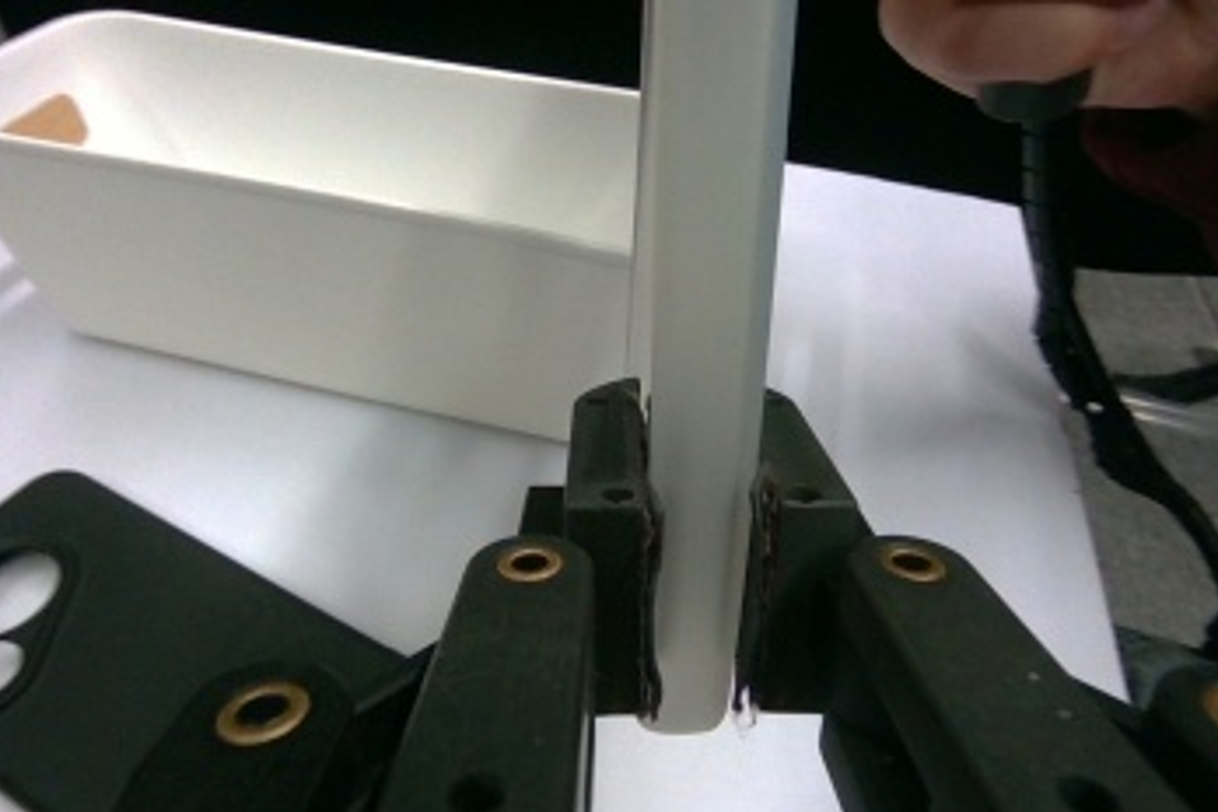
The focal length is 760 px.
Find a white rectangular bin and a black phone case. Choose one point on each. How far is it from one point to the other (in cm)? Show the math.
White rectangular bin: at (323, 218), depth ≈ 22.4 cm
Black phone case: at (159, 621), depth ≈ 21.7 cm
Gap across the image ≈ 12.6 cm
Depth gap = 22.4 - 21.7 = 0.7 cm
Distance = sqrt(gap across the image^2 + depth gap^2) = sqrt(12.6^2 + 0.7^2) = 12.6 cm
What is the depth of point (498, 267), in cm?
22.2
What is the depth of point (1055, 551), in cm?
26.6
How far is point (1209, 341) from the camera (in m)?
1.30
